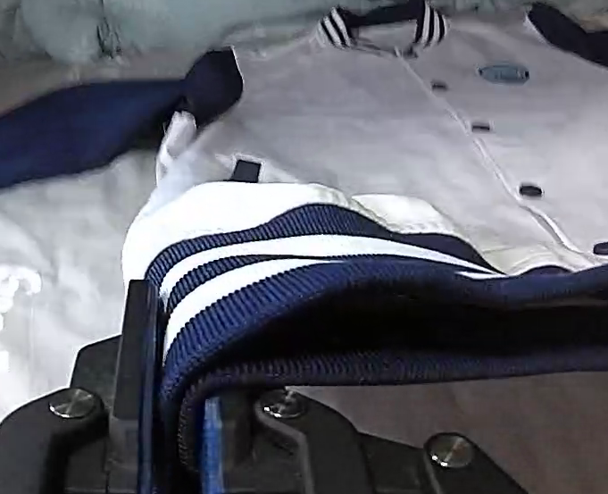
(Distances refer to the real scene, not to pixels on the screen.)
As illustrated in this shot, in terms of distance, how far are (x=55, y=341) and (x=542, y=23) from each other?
68.8cm

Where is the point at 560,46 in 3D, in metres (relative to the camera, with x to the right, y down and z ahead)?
(0.338, -0.229, 0.611)

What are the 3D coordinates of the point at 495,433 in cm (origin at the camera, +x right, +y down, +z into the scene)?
(8.6, 8.2, 22.0)

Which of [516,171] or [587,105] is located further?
[587,105]

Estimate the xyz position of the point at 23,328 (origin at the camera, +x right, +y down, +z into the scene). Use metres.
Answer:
(-0.155, 0.051, 0.280)

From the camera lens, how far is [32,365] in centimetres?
25.8

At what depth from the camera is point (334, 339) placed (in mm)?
109

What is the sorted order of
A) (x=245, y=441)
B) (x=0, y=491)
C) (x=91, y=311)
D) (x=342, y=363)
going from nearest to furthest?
(x=0, y=491)
(x=245, y=441)
(x=342, y=363)
(x=91, y=311)

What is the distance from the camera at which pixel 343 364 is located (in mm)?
103

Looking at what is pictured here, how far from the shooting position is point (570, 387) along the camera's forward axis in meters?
0.233

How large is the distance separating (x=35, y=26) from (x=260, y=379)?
78.6 centimetres

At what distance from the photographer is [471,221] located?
0.339 m

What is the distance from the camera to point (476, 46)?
640 millimetres

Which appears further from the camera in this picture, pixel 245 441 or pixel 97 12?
pixel 97 12

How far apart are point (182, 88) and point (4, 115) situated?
0.206 m

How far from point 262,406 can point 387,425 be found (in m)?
0.161

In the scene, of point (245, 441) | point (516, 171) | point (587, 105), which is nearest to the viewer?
point (245, 441)

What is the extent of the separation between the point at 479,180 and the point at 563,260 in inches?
4.11

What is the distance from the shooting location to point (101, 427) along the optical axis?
7.7 centimetres

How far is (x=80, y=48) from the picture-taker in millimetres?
702

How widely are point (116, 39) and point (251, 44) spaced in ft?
0.658

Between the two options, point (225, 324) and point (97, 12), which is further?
point (97, 12)

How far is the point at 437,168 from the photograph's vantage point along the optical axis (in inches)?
15.94
